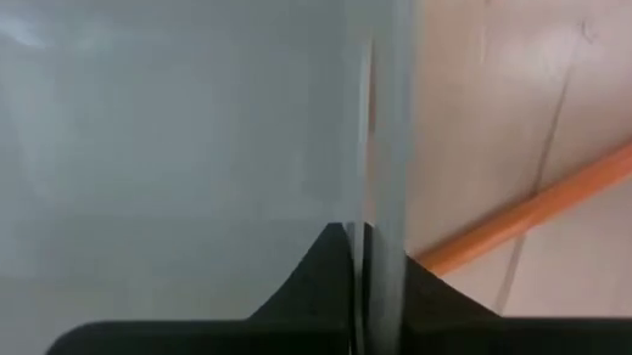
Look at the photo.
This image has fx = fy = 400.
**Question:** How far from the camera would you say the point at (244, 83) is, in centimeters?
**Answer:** 11.0 centimeters

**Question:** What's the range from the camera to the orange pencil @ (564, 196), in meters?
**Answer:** 0.115 meters

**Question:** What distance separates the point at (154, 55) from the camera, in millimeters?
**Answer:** 110 millimeters

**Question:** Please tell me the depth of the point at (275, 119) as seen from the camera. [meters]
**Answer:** 0.113 meters

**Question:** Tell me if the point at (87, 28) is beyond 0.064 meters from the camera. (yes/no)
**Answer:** yes

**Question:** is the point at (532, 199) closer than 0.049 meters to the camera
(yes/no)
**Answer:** no

